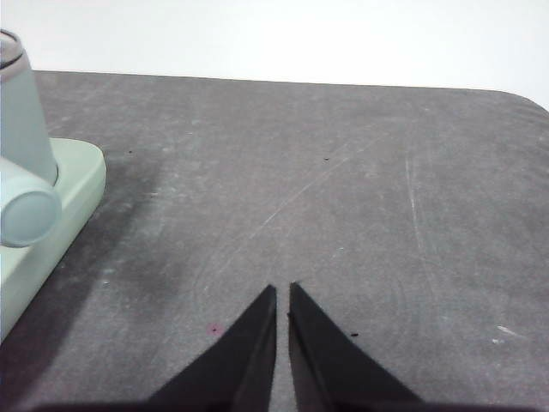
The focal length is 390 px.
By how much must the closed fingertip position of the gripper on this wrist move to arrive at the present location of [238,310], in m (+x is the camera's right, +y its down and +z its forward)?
(-0.031, 0.042, 0.140)

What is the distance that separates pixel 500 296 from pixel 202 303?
0.22 m

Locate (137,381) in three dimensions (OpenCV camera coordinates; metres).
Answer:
(-0.081, 0.099, 0.218)

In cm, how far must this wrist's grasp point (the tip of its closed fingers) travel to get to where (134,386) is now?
14.3

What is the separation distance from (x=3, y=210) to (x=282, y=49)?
57.8cm

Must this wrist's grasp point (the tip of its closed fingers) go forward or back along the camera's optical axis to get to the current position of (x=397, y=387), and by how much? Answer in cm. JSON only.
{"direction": "back", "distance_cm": 5.3}

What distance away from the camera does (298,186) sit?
39.9cm

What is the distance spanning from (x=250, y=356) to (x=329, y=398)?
20mm

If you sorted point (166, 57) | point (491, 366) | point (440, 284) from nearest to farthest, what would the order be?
point (491, 366) → point (440, 284) → point (166, 57)

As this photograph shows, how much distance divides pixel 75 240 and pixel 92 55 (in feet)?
1.56

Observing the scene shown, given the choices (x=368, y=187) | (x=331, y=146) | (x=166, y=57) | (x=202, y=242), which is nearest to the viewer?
(x=202, y=242)

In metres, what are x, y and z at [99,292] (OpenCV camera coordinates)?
(-0.126, 0.061, 0.270)

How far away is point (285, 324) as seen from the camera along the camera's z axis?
255 millimetres

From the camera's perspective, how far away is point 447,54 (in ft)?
2.14

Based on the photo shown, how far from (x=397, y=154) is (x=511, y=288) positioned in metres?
0.22

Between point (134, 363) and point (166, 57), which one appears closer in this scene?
point (134, 363)

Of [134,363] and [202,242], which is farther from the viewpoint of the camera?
[202,242]

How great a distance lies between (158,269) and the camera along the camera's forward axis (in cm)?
29.1

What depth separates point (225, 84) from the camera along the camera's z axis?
0.66 m

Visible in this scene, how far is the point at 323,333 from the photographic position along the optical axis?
8.9 cm

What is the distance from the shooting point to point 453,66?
26.09 inches

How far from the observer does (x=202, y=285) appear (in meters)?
0.28

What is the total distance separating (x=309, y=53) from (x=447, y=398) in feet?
1.88

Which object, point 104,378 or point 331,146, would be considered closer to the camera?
point 104,378

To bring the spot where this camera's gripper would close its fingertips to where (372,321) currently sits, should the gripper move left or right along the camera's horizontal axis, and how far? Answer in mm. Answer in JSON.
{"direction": "right", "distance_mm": 60}

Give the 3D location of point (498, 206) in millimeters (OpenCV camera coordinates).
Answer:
(216, 2, 388)

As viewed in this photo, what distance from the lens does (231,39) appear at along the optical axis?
64.7cm
